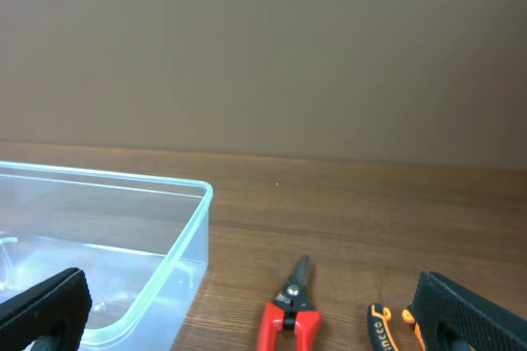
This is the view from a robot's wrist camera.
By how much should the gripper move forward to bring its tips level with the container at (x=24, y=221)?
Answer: ~26.9 centimetres
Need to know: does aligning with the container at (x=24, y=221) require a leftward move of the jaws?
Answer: yes
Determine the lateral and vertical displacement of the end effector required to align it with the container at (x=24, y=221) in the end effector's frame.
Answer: 28.2 centimetres left, 16.3 centimetres down
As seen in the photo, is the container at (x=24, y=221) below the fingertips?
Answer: no
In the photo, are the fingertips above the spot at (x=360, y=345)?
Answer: yes
